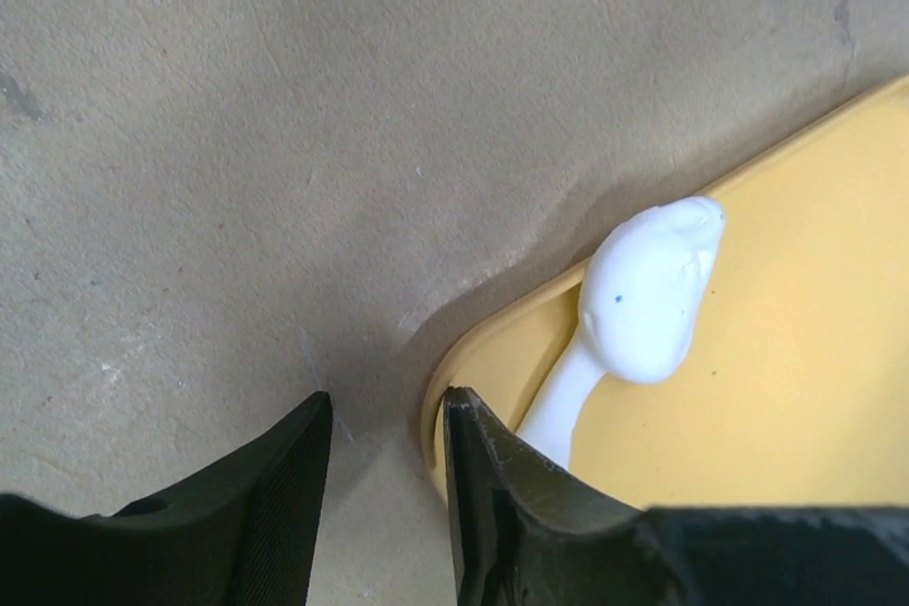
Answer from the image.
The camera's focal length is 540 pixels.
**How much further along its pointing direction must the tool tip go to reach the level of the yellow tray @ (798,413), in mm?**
Around 25 millimeters forward.

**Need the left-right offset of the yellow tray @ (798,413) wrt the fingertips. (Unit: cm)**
It's 15.1 centimeters to the right.

